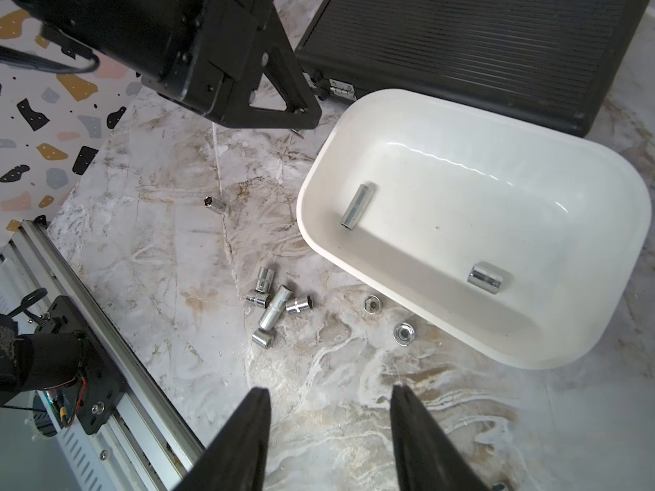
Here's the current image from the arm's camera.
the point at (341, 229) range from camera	31.0 centimeters.
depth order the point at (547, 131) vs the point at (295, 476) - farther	The point at (295, 476).
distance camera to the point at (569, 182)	22.7 centimeters.
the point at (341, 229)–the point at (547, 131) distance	19.5 centimeters.
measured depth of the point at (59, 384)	35.9 centimeters.
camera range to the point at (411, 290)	26.9 centimeters.
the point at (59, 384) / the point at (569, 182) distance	60.2 centimeters.
